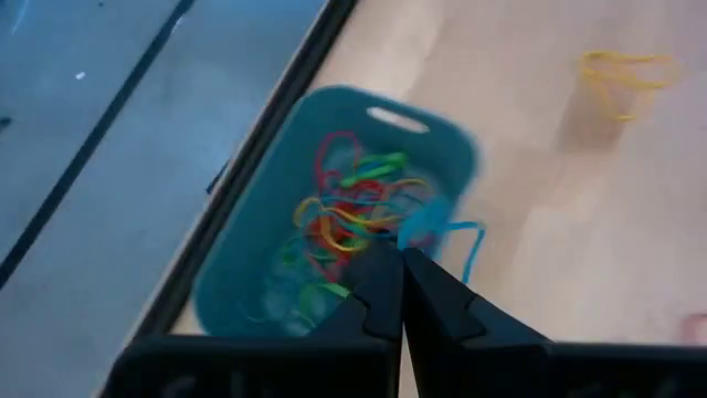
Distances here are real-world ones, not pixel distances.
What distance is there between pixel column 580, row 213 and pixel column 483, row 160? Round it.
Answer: 0.1 metres
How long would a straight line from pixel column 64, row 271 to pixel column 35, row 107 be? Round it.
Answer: 0.9 metres
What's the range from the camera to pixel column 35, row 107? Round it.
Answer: 1.6 metres
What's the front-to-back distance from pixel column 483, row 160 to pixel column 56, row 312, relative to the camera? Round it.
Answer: 0.9 metres
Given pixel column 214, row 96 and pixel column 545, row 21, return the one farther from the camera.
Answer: Pixel column 214, row 96
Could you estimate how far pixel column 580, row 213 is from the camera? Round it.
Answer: 0.3 metres
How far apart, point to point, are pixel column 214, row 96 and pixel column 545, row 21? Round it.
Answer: 1.3 metres
